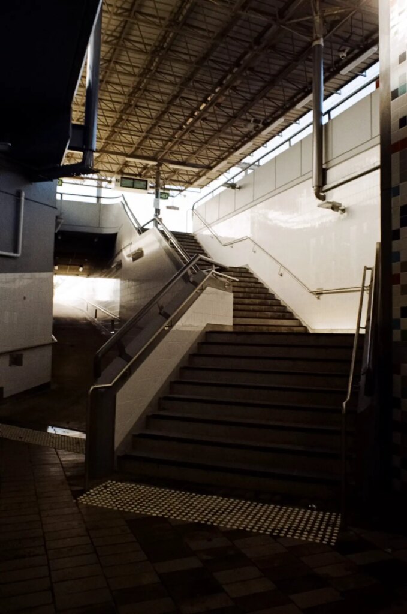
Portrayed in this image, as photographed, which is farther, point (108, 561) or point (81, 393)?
point (81, 393)

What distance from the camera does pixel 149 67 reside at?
13734mm

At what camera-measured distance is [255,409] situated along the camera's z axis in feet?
15.7

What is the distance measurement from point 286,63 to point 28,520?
1352cm

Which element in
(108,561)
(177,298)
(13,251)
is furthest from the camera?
(13,251)

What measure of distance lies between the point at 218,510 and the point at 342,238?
6.14 metres

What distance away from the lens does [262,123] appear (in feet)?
56.2

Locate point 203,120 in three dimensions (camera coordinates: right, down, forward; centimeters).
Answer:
(0, -699, 1708)

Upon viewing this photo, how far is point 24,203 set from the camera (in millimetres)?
8125

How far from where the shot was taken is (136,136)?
19125mm

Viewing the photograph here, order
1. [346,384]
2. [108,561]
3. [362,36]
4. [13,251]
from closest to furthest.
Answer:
[108,561]
[346,384]
[13,251]
[362,36]

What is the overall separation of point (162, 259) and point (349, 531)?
308 inches

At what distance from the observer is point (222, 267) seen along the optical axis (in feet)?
23.7

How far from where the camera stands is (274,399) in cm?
497

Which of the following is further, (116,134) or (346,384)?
(116,134)

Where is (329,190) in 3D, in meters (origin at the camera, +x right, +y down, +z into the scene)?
(2.41, -2.23, 8.73)

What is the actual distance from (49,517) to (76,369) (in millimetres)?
6339

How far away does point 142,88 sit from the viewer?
14.9 metres

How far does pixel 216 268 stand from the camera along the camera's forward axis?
763 centimetres

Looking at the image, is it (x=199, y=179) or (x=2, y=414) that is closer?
(x=2, y=414)

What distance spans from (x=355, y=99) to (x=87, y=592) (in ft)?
28.6

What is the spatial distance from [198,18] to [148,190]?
13.2 m

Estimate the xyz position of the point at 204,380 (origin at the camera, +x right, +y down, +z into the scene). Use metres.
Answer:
(0.01, 0.89, 5.55)
